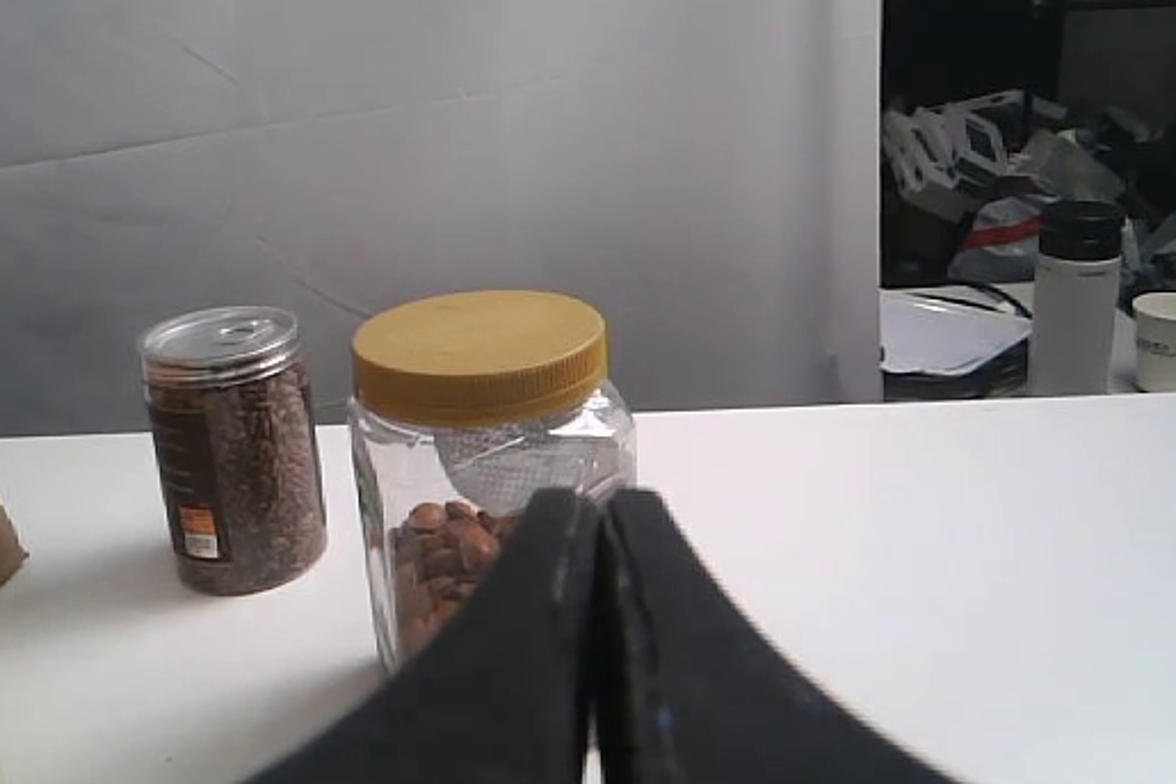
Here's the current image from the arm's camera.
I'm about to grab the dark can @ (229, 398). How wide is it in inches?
2.8 inches
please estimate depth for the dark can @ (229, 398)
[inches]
20.1 inches
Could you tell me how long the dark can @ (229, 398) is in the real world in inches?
5.5 inches
